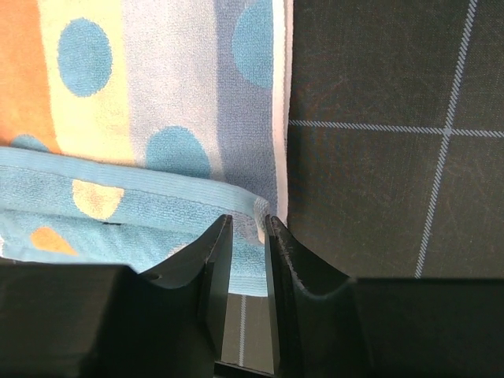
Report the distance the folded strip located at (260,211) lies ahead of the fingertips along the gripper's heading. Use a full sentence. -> Depth-wise, along the approach, the folded strip located at (260,211) lies in front of the fingers by 1.5 cm.
